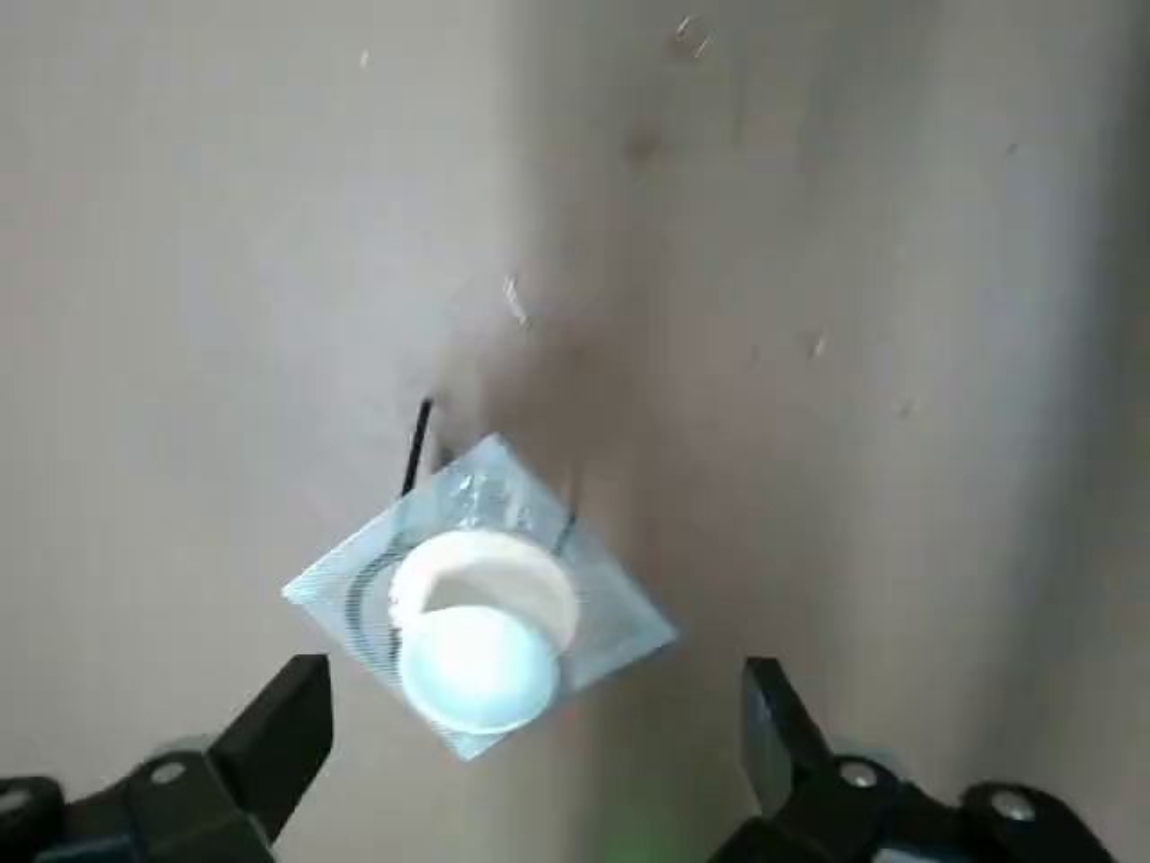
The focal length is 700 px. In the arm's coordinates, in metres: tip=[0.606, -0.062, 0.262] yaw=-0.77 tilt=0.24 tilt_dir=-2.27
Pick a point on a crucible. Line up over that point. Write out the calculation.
Crucible: at (477, 633)
Where the gripper would land: (563, 366)
Offset right in the image ≈ -0.034 m
Offset up in the image ≈ -0.074 m
Image right, in the arm's axes = (cos(yaw), sin(yaw)) = (cos(-0.77), sin(-0.77)) = (0.718, -0.696)
Image up, in the arm's axes = (-sin(yaw), cos(yaw)) = (0.696, 0.718)
Move = offset right · image right + offset up · image up = -0.034 · (0.718, -0.696) + (-0.074) · (0.696, 0.718) = (-0.076, -0.029) m
Goal = tip + move = (0.606, -0.062) + (-0.076, -0.029) = (0.530, -0.091) m
Distance to move = √((-0.076)² + (-0.029)²) = 0.081 m
Lined up to begin with (within 0.02 m)? 0.081 ≥ 0.02, so no
